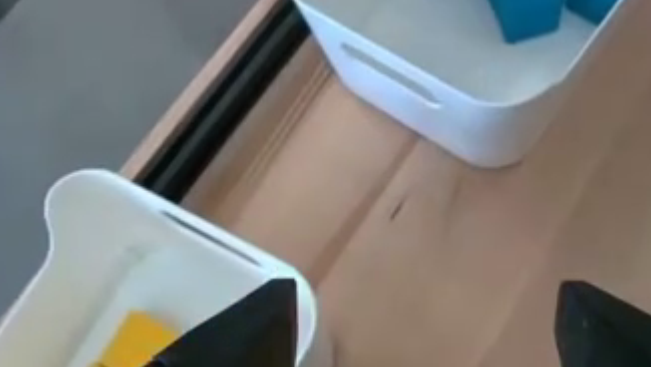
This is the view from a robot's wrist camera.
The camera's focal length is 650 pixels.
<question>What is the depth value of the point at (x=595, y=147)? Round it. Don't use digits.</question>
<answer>Thirty-three centimetres</answer>
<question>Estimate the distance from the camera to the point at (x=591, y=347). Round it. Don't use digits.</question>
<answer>Nine centimetres</answer>
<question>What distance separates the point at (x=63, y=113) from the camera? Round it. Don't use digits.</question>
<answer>One hundred sixty-four centimetres</answer>
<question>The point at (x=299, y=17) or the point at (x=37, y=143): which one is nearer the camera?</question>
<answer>The point at (x=299, y=17)</answer>
